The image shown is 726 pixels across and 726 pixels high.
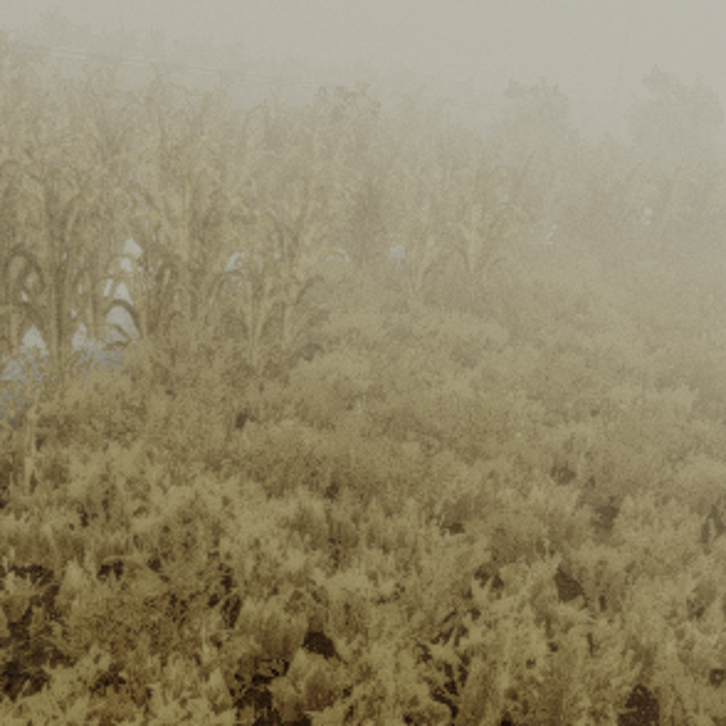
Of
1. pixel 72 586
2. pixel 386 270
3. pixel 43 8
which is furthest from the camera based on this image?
pixel 43 8

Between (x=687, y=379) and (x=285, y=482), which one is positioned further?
(x=687, y=379)

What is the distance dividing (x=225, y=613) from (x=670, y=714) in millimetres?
2436

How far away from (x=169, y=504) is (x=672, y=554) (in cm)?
310

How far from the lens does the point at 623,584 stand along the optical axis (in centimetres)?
482

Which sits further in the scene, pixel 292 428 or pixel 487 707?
pixel 292 428

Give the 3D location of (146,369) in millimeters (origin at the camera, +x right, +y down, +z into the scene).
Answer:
(-1589, 27, 6385)

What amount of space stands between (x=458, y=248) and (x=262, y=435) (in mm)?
4096

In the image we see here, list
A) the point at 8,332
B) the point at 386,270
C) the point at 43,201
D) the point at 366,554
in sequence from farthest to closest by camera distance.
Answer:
the point at 386,270 → the point at 8,332 → the point at 43,201 → the point at 366,554

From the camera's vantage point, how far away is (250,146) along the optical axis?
37.3 ft

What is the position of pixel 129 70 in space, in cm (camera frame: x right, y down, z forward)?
(-727, -947, 2639)

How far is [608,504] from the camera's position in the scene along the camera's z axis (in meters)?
6.14

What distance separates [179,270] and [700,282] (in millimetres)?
7872

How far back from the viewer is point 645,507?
561 cm

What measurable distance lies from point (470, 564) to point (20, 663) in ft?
7.90

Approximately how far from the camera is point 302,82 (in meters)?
28.3

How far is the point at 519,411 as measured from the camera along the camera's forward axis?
19.8 ft

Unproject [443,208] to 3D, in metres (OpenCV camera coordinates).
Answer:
(1.15, -2.13, 10.67)

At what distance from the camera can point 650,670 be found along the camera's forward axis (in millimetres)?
4349

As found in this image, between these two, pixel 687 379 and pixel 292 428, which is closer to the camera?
pixel 292 428

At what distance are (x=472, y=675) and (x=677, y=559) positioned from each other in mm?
2172

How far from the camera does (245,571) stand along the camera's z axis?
14.7ft

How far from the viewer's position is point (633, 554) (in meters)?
5.29
